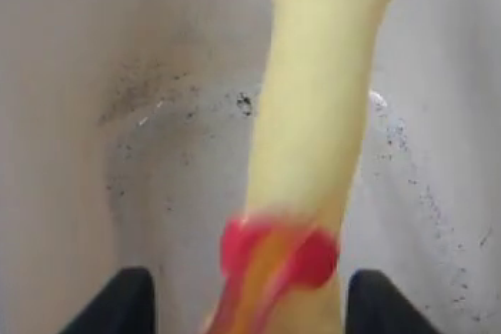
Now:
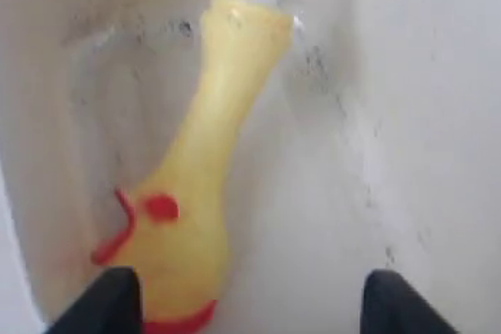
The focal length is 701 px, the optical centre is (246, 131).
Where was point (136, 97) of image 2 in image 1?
[183, 185]
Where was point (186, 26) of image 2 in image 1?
[245, 101]
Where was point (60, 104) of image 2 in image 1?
[91, 192]
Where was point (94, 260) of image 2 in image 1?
out of view
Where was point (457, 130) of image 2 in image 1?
out of view
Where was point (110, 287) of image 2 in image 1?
on the gripper
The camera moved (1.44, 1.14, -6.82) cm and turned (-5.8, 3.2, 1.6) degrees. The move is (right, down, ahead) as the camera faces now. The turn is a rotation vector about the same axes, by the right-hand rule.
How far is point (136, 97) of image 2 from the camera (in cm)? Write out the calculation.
Same point in image 1: (183, 185)
Lens distortion: small
Corrected for the turn = (183, 185) rotated by (5.8, -3.2, -1.6) degrees = (144, 116)
Shift in y = 116 - 97 = 19 px
Pixels from centre = 116 - 131 = -15 px
Depth = (focal length * move down - pixels from centre * move ahead) / shift = (701 * 1.14 - (-15) * (-6.82)) / 19 = (799.14 - 102.3) / 19 = 696.84 / 19 = 36.7 cm
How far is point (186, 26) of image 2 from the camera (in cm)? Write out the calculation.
Same point in image 1: (245, 101)
Lens distortion: small
Corrected for the turn = (245, 101) rotated by (5.8, -3.2, -1.6) degrees = (204, 30)
Shift in x = 204 - 186 = 18 px
Pixels from centre = 204 - 246 = -42 px
Depth = (focal length * move right - pixels from centre * move ahead) / shift = (701 * 1.44 - (-42) * (-6.82)) / 18 = (1009.44 - 286.44) / 18 = 723 / 18 = 40.2 cm
